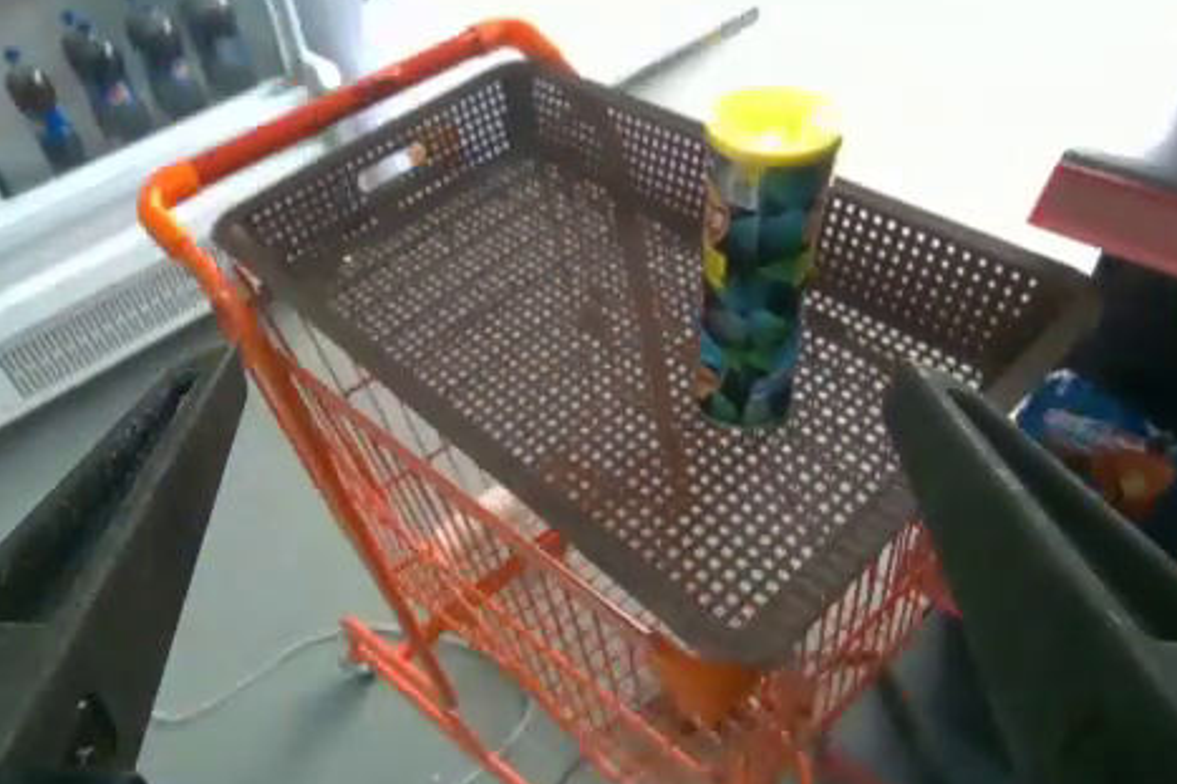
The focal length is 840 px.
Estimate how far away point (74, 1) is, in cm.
127.1
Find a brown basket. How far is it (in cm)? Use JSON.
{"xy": [480, 243], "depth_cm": 69.4}
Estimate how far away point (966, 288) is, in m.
0.53
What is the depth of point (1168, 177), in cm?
47.2
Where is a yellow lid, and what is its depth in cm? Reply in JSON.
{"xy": [769, 129], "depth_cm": 40.7}
